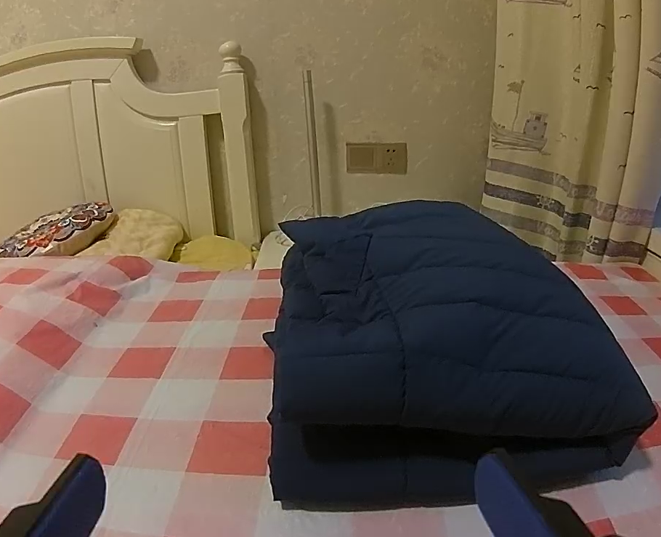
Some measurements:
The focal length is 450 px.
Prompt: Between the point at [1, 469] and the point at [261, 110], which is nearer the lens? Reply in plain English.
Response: the point at [1, 469]

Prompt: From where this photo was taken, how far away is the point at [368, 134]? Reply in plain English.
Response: I'd say 1.261 m.

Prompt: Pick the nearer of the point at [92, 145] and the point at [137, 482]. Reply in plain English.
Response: The point at [137, 482] is in front.

